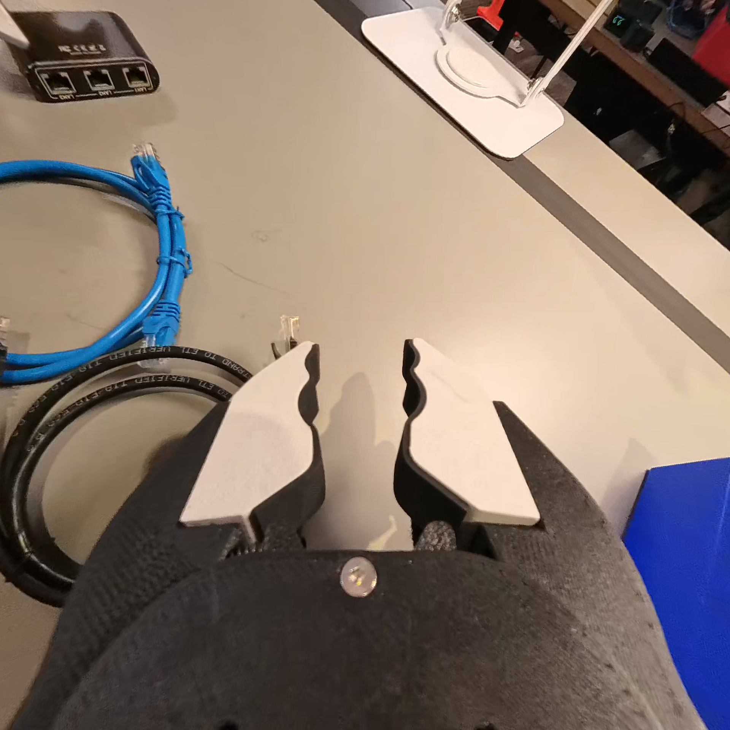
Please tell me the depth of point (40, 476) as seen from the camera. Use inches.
5.5 in

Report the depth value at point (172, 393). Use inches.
6.5 in

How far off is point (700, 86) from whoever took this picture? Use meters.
0.970 m

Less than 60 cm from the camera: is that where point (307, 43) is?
yes

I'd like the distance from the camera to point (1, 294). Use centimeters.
16.1 cm

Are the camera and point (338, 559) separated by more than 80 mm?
no

